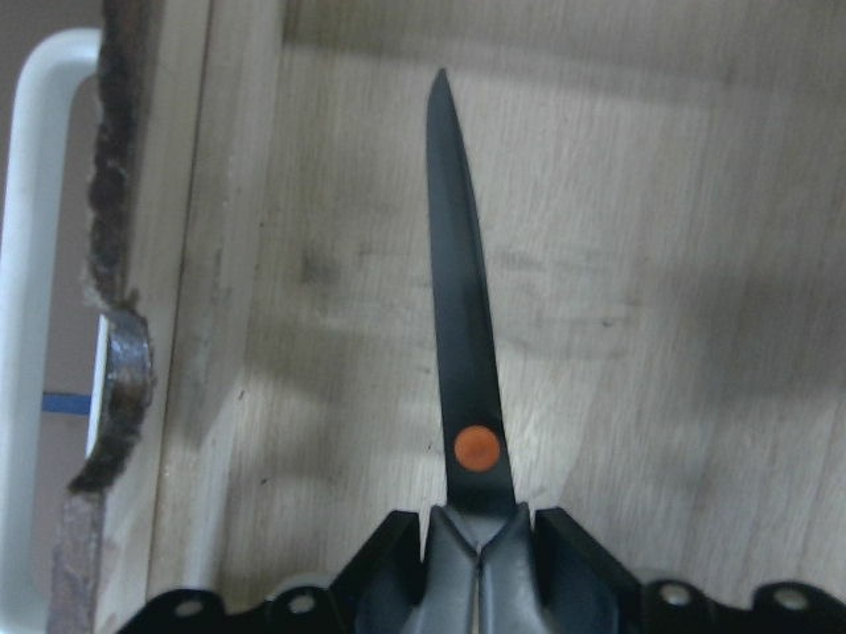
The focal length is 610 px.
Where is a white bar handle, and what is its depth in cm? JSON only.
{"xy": [62, 60], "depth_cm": 15.1}
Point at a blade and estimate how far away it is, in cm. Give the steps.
Position in the image: (468, 382)
Edge pixels: (433, 302), (487, 295)
Size in the image = sqrt((487 - 433)^2 + (302 - 295)^2) = 54 px
True size: about 1.3 cm
Depth = focal length * true size / size in the image = 610 * 1.3 / 54 = 14.7 cm
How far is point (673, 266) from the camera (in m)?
0.20
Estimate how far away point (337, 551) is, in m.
0.21
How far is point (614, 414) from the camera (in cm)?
20.3
